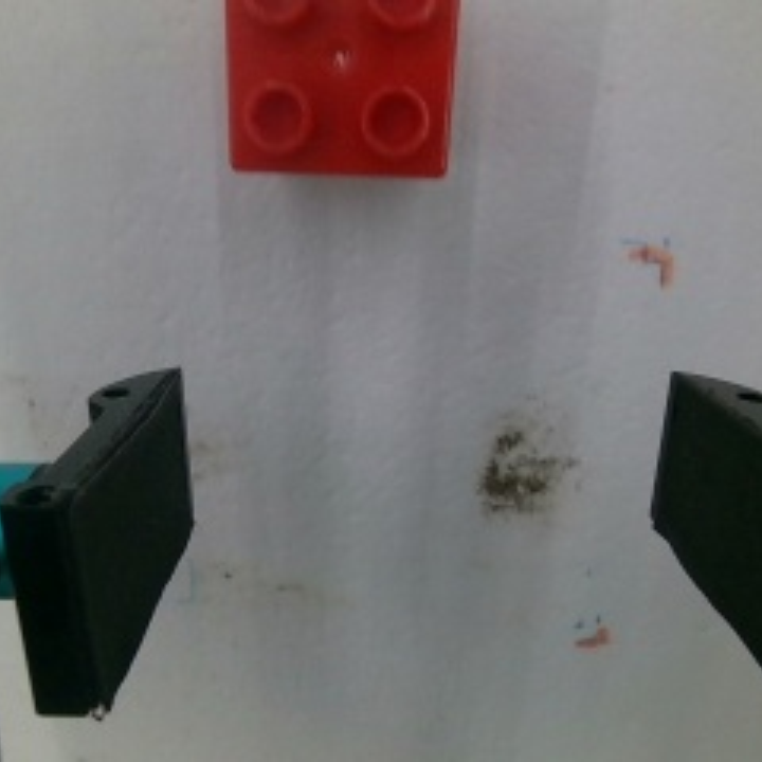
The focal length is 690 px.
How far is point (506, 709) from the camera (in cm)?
18.6
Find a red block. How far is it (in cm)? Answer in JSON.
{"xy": [338, 61], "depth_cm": 9.2}
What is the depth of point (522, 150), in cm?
13.4
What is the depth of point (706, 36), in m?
0.12
